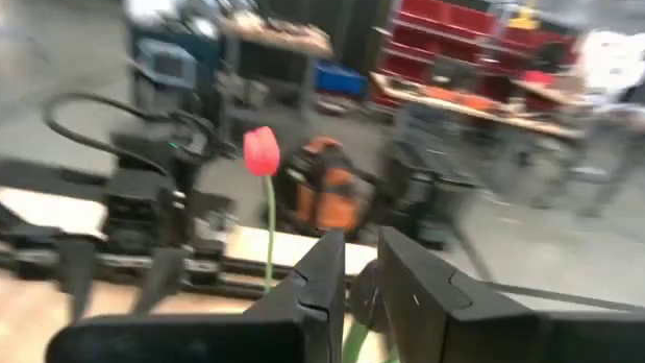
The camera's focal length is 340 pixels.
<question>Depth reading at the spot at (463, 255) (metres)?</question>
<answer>roughly 2.41 meters</answer>
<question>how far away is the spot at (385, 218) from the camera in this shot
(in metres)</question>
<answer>roughly 2.12 meters</answer>
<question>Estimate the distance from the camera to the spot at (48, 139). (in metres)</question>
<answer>roughly 2.21 meters</answer>
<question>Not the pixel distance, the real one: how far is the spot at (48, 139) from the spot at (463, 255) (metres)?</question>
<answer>roughly 2.92 meters</answer>
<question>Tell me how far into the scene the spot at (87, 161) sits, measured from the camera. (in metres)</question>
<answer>roughly 2.13 meters</answer>
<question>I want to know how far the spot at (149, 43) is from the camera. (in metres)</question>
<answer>roughly 2.24 meters</answer>
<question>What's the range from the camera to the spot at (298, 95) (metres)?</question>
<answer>roughly 2.90 meters</answer>
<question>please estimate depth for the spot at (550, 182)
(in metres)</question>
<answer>roughly 4.02 meters</answer>
